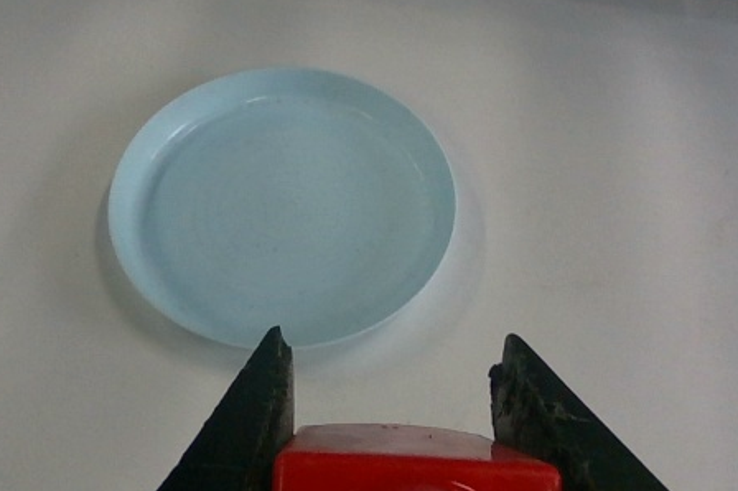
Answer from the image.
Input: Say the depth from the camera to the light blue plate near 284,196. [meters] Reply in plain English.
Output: Maybe 0.370 meters.
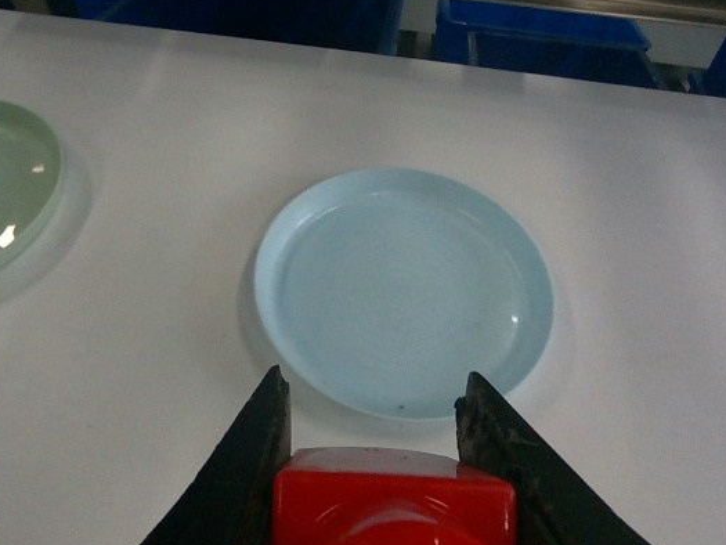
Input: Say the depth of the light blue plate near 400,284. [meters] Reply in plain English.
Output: Maybe 0.360 meters.
